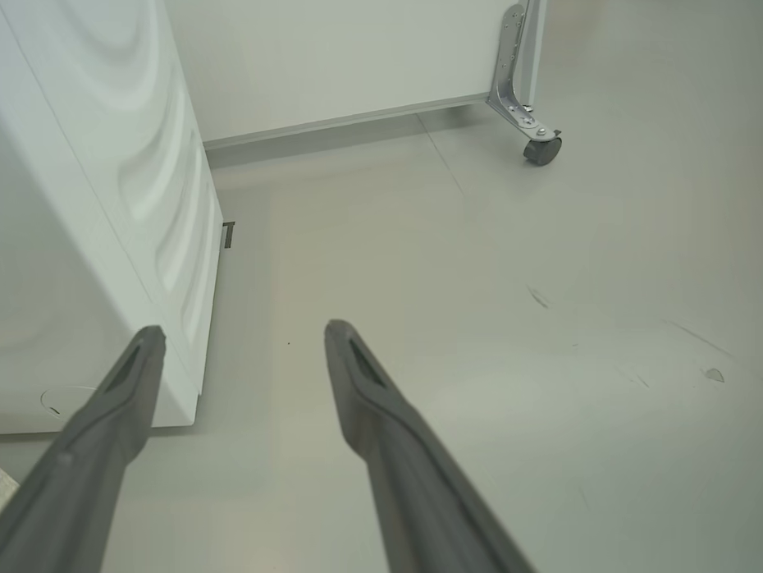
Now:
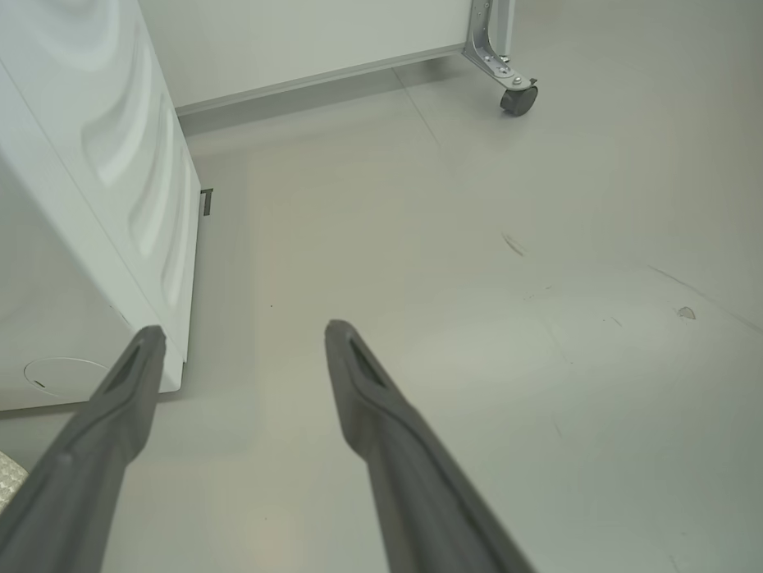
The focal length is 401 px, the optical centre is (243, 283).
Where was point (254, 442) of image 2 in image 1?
[265, 485]
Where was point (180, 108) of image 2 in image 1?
[207, 143]
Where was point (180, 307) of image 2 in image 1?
[198, 341]
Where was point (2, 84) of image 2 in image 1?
[49, 127]
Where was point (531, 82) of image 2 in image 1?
[555, 133]
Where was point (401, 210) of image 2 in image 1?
[422, 254]
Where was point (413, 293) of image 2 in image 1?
[433, 340]
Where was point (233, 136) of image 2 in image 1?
[256, 171]
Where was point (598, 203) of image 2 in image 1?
[623, 257]
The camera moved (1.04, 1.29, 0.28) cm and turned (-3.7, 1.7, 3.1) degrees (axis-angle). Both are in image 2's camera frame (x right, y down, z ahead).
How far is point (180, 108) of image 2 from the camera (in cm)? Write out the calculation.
Same point in image 1: (207, 143)
Lens distortion: small
Corrected for the turn = (207, 143) rotated by (3.7, -1.7, -3.1) degrees = (185, 115)
Disparity in y = 115 - 108 = 7 px, too small to triangulate
Depth ≈ 77.2 cm
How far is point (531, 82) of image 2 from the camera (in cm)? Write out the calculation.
Same point in image 1: (555, 133)
Lens distortion: too large to triangulate
Depth ≈ 63.4 cm
